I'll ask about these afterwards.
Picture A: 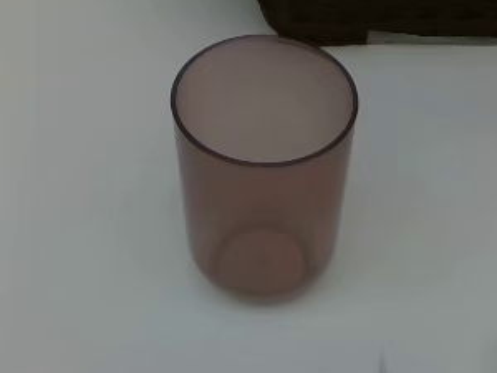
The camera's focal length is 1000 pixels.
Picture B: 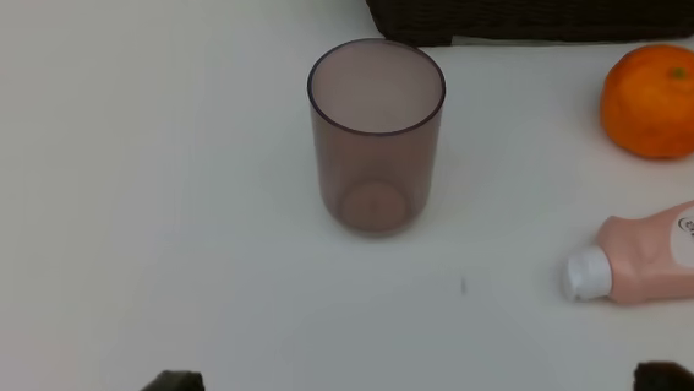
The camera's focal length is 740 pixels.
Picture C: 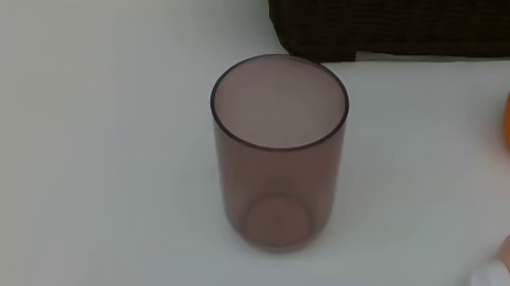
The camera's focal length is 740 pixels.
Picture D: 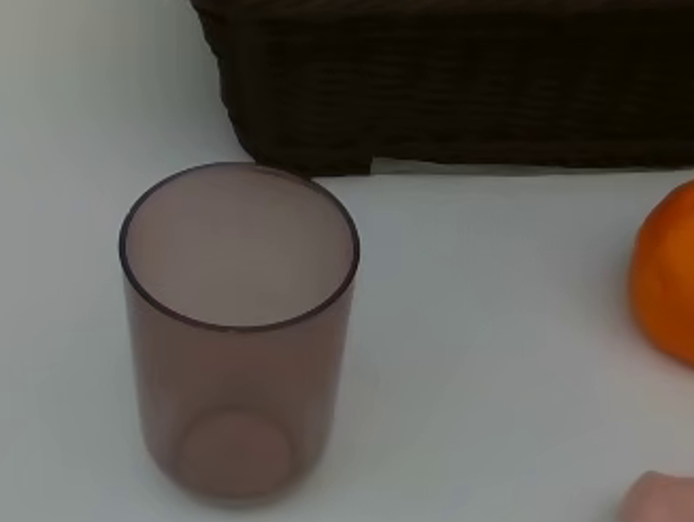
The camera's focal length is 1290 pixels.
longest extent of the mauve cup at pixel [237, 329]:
11 centimeters
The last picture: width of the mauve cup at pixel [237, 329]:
6 centimeters
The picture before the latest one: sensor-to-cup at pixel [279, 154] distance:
36 centimeters
